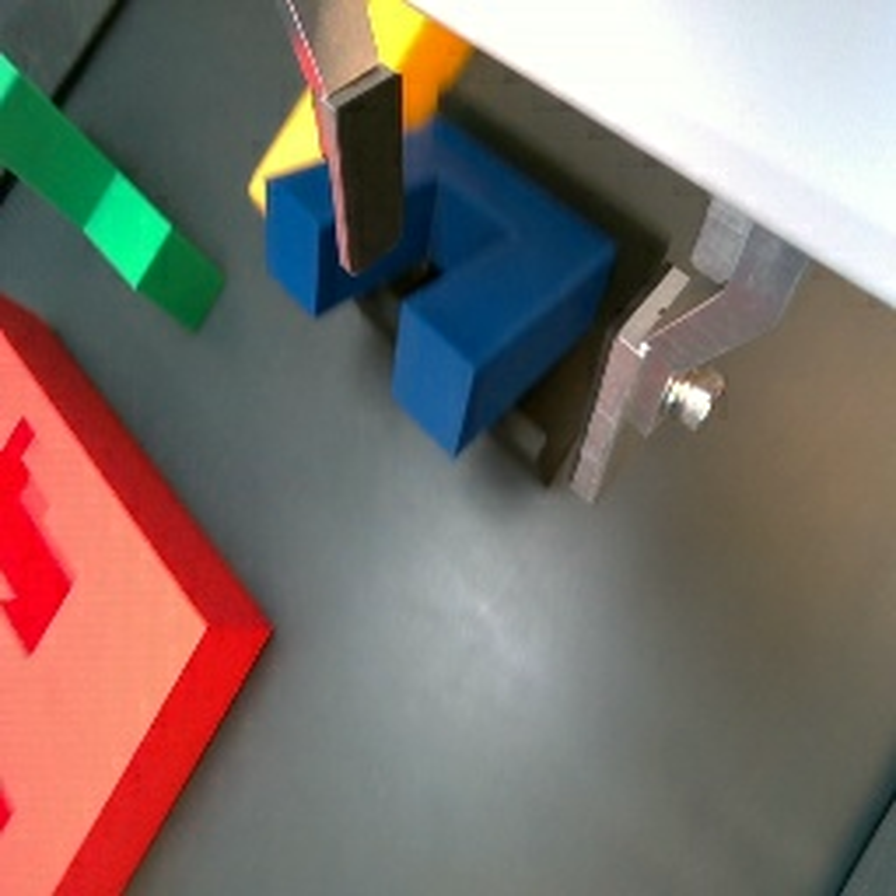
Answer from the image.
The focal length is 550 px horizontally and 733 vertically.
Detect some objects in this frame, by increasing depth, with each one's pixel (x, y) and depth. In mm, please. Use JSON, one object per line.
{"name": "blue U-shaped block", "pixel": [519, 278], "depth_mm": 198}
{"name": "red puzzle board", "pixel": [127, 638], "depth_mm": 224}
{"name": "green block", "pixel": [40, 145], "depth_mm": 258}
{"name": "yellow block", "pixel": [428, 57], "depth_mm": 279}

